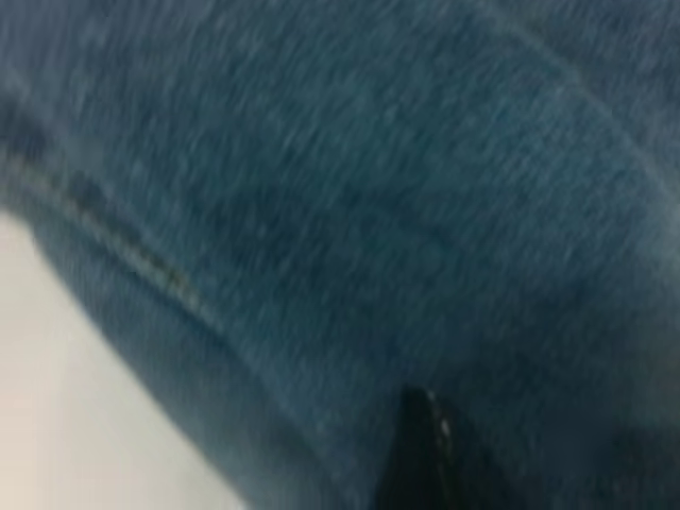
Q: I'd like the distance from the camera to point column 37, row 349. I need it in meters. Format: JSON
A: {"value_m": 0.230}
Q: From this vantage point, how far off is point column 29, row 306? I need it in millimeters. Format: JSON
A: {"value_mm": 239}
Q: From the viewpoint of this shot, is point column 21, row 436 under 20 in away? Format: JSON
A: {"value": true}
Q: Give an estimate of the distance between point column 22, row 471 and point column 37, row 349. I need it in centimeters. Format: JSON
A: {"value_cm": 4.1}
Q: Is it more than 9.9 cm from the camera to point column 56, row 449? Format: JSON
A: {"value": true}
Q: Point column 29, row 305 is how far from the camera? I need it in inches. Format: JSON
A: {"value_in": 9.4}
